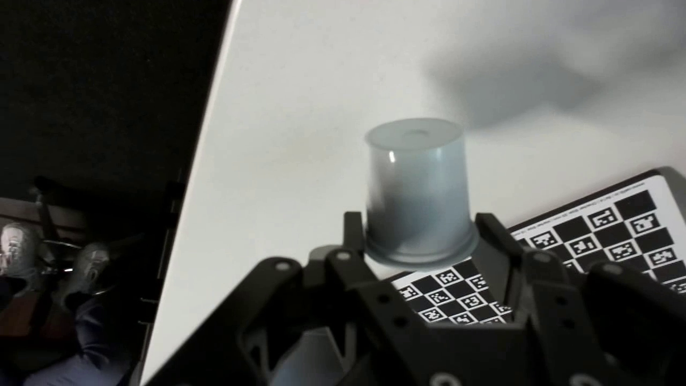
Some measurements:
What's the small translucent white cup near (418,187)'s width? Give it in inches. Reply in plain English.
The small translucent white cup near (418,187) is approximately 1.5 inches in width.
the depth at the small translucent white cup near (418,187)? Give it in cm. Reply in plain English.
In this image, the depth of the small translucent white cup near (418,187) is roughly 13.8 centimetres.
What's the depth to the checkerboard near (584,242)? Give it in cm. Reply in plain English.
Relative to the camera, the checkerboard near (584,242) sits at a depth of 28.8 centimetres.
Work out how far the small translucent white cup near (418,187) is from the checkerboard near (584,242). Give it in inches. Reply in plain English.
The checkerboard near (584,242) lies at a distance from the small translucent white cup near (418,187) of about 8.4 inches.
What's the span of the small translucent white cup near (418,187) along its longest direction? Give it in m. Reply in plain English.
From one end to the other, the small translucent white cup near (418,187) is roughly 0.061 metres.
